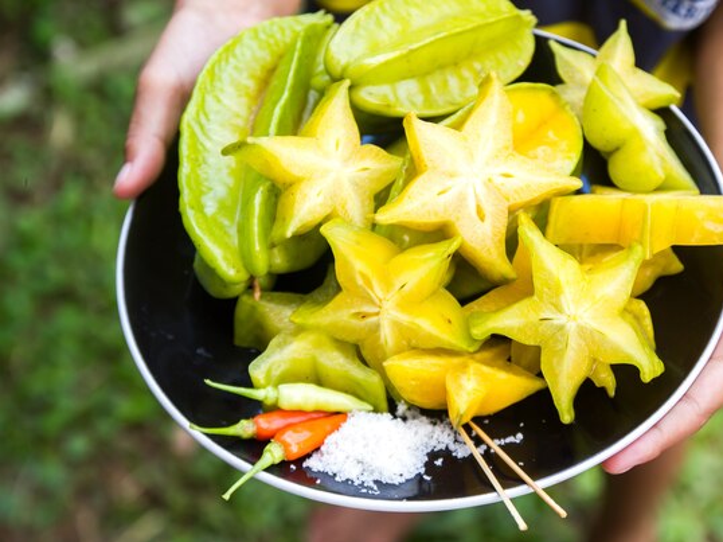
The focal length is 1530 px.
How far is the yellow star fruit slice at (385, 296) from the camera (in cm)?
57.0
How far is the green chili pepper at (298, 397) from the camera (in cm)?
57.2
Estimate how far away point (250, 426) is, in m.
0.568
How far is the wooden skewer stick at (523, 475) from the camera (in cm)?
55.7
